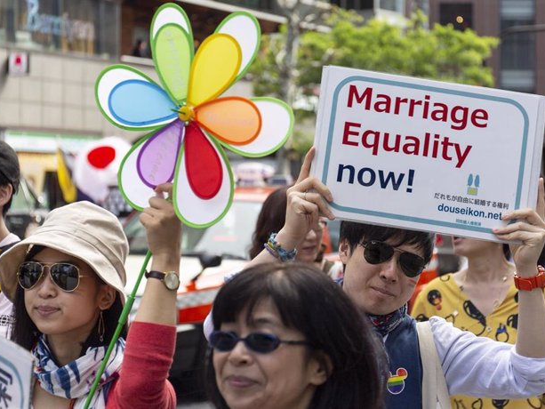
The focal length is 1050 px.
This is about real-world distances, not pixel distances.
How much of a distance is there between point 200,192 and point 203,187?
16 mm

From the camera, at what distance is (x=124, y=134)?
109 ft

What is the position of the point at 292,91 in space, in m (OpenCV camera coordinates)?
(0.63, -3.52, 32.43)

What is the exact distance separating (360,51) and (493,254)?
32146 mm

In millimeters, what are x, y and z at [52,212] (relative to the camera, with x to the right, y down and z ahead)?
(-686, 24, 3275)

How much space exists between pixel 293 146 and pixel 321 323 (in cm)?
3473

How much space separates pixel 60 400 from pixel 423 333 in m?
1.06

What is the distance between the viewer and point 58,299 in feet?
9.97

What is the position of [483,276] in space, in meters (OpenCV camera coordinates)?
(0.86, 0.29, 4.26)

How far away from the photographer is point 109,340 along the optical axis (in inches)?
124

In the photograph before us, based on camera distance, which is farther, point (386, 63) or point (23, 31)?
point (386, 63)

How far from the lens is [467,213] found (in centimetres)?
294

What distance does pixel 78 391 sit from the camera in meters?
2.93

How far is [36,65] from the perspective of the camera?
1210 inches

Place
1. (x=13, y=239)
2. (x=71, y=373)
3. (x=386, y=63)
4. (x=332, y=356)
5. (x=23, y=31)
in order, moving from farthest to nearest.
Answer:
(x=386, y=63)
(x=23, y=31)
(x=13, y=239)
(x=71, y=373)
(x=332, y=356)

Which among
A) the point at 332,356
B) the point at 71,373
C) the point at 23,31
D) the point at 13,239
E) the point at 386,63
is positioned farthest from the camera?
the point at 386,63

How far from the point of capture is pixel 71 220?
315 centimetres

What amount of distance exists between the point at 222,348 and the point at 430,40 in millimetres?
35744

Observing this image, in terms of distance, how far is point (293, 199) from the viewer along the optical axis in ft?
9.53

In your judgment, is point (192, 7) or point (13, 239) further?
point (192, 7)

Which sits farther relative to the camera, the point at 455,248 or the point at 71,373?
the point at 455,248

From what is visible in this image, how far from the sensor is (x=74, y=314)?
3.04m

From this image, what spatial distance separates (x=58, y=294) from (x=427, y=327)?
3.58ft
